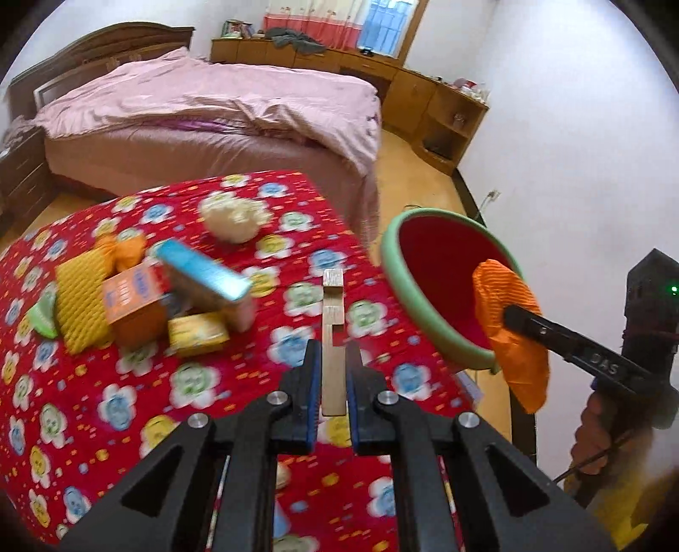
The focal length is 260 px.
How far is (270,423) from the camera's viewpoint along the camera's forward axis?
0.220 ft

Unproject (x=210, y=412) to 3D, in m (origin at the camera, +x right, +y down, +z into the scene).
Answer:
(-0.091, 0.095, 0.155)

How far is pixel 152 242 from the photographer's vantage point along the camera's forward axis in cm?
23.3

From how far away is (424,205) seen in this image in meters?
1.635

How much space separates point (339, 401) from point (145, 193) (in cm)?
36.2

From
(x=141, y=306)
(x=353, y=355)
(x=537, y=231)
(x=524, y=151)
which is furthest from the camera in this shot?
(x=524, y=151)

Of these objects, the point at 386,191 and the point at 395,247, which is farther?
the point at 386,191

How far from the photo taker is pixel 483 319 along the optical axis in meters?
0.176

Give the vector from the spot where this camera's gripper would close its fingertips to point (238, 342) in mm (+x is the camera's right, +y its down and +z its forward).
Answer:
(-79, 15, 65)

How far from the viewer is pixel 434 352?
23.3 centimetres

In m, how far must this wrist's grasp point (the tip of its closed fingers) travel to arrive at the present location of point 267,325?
0.101

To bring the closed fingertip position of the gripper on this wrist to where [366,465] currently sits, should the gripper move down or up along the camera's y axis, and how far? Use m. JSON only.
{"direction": "down", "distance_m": 0.101}

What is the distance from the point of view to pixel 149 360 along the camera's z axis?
162 millimetres

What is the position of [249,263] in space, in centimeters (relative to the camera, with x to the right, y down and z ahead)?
(-8.6, -1.7, 25.0)

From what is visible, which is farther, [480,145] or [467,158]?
[467,158]

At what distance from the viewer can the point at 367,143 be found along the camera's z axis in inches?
27.77

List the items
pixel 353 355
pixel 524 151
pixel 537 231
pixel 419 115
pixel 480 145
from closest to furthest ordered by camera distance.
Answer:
pixel 353 355 < pixel 537 231 < pixel 524 151 < pixel 480 145 < pixel 419 115

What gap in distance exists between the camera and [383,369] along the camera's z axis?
0.698 ft

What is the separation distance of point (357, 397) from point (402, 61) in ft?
11.537

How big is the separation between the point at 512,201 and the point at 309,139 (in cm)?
125.9

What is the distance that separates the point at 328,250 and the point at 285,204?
95mm

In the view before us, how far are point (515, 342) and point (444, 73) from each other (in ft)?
11.194

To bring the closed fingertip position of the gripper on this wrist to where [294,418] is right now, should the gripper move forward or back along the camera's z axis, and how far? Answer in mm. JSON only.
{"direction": "back", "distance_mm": 60}

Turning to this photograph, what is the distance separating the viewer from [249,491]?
40 mm

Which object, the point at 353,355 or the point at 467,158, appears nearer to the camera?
the point at 353,355

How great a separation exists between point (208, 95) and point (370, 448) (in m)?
1.045

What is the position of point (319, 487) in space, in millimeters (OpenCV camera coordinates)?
(-12, 144, 140)
